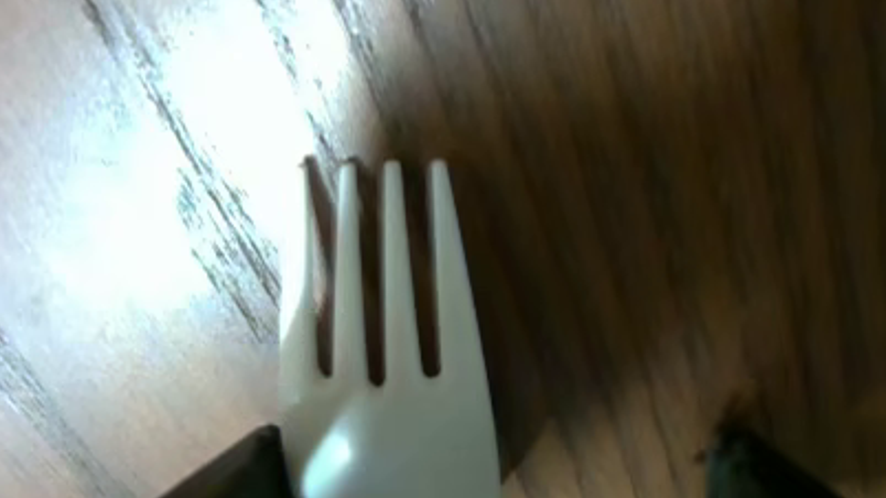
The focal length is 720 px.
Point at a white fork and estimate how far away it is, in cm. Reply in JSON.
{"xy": [389, 444], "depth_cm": 8.3}
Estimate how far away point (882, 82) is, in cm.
7.3
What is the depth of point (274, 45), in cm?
7.6
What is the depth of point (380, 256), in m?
0.084
